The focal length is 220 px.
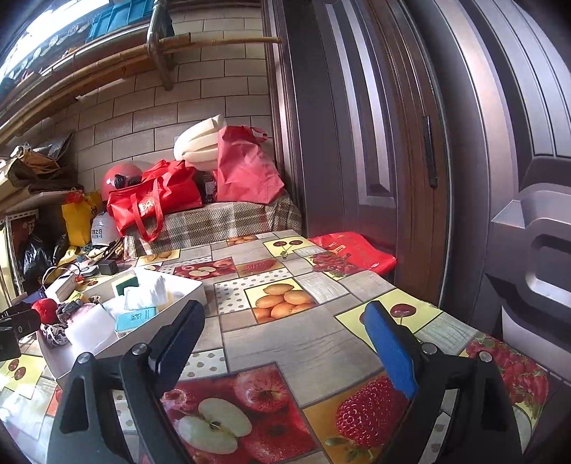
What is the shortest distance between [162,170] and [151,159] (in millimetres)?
340

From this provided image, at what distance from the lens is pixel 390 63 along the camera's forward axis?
1.180ft

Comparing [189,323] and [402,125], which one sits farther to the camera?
[402,125]

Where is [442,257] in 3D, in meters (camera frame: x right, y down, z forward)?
(0.309, 0.047, 0.358)

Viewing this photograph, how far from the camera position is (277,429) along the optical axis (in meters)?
0.13

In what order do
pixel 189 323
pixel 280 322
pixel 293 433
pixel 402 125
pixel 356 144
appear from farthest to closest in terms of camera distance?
pixel 356 144, pixel 402 125, pixel 280 322, pixel 293 433, pixel 189 323

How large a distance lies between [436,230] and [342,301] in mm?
240

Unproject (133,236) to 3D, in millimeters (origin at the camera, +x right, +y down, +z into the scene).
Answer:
(-615, 10, 758)

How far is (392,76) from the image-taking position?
37.0 cm

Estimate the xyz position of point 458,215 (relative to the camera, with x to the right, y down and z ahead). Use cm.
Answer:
(34.3, -3.7, 34.5)

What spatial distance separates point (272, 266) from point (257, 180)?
41.8 cm

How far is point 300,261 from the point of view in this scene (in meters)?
0.51

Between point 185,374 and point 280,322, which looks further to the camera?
point 280,322

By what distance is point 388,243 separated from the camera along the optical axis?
700 millimetres

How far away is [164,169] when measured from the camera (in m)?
0.80

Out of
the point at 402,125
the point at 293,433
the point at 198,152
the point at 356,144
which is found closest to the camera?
the point at 293,433

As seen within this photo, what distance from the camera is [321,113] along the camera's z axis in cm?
85.3

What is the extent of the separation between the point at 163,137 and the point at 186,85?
13.32 inches

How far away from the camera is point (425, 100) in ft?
1.05

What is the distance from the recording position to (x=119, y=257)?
0.79m

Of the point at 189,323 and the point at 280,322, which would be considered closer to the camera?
the point at 189,323

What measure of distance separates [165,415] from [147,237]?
873 millimetres

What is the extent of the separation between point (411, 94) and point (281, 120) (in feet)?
2.27
